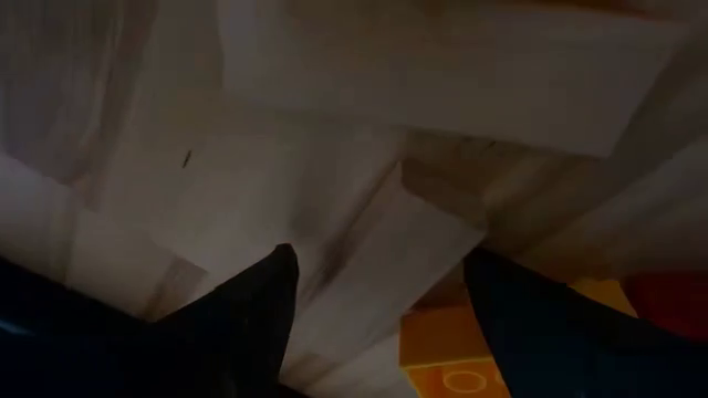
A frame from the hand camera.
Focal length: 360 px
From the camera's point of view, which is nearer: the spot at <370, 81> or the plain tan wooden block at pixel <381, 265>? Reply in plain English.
In this photo, of the spot at <370, 81> and the plain tan wooden block at pixel <381, 265>, the one closer to the camera is the spot at <370, 81>.
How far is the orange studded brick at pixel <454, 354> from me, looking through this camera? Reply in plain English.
The z-distance from the camera to the orange studded brick at pixel <454, 354> is 10.6 cm.
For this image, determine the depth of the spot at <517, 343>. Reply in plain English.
The spot at <517, 343> lies at roughly 8.2 cm from the camera.
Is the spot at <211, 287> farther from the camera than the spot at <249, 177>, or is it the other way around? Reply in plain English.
Ranking the spot at <211, 287> and the spot at <249, 177> by depth, the farther comes out as the spot at <211, 287>.
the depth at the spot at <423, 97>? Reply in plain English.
The distance between the camera and the spot at <423, 97> comes out to 6.2 cm.
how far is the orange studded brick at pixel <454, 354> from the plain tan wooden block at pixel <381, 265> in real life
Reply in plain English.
Going straight from the plain tan wooden block at pixel <381, 265> to the orange studded brick at pixel <454, 354> covers 3.4 cm.
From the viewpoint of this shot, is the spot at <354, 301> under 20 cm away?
Yes
